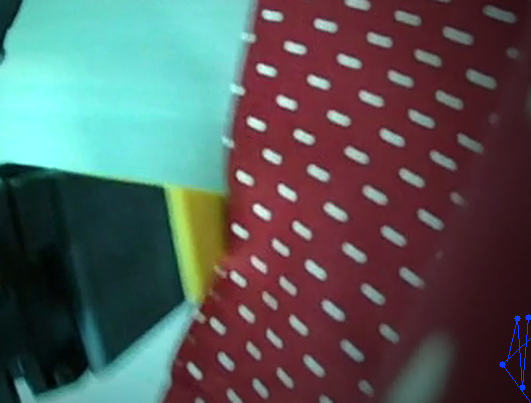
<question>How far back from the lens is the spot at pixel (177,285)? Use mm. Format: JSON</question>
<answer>{"answer_mm": 200}</answer>
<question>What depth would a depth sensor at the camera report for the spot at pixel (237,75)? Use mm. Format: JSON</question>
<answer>{"answer_mm": 221}</answer>
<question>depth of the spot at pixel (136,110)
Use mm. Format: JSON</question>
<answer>{"answer_mm": 253}</answer>
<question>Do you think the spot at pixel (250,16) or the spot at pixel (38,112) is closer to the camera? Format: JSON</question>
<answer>{"answer": "spot at pixel (250,16)"}</answer>
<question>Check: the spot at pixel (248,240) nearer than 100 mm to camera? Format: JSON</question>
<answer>{"answer": false}</answer>
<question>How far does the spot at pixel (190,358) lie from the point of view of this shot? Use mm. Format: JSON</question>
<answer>{"answer_mm": 234}</answer>
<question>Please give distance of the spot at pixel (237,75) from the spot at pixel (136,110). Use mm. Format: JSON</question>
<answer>{"answer_mm": 51}</answer>
